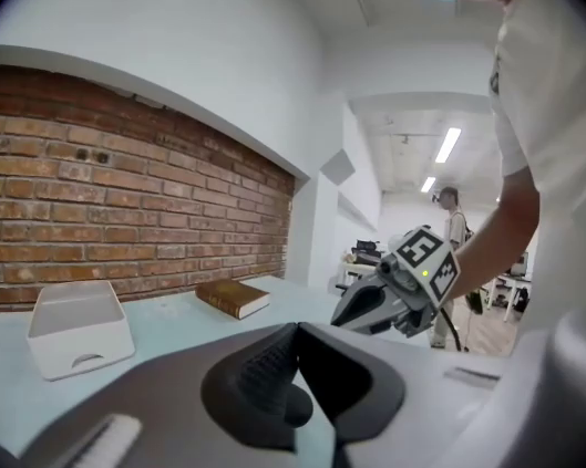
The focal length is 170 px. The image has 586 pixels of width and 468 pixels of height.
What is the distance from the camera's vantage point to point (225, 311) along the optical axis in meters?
0.461

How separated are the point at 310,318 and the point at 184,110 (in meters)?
0.845

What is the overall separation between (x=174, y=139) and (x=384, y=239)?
212.61 inches

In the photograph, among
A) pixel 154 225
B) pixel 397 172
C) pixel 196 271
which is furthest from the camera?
pixel 397 172

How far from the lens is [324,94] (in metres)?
1.088

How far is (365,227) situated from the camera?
3.867 metres

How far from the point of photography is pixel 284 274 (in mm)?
1201

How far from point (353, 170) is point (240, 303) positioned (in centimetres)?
131.9

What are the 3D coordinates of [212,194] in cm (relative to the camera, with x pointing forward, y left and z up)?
(68.5, 35.4, 17.9)

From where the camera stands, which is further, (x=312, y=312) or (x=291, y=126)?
(x=291, y=126)

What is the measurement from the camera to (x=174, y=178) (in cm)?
54.0

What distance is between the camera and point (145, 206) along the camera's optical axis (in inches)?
18.33

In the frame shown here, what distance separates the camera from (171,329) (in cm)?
32.6

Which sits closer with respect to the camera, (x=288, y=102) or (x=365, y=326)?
(x=365, y=326)

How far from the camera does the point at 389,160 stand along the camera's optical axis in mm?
3588

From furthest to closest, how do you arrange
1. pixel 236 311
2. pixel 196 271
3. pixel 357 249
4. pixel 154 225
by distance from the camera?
pixel 357 249
pixel 196 271
pixel 154 225
pixel 236 311

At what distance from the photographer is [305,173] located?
1057 mm

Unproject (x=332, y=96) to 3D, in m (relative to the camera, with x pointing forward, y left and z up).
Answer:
(1.051, -0.299, 1.038)

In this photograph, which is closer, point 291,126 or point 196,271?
point 196,271

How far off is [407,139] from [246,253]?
11.059ft

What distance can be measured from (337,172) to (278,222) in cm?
60.4

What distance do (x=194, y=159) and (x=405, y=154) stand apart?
4118 millimetres

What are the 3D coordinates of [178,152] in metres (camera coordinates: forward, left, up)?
(0.537, 0.436, 0.321)
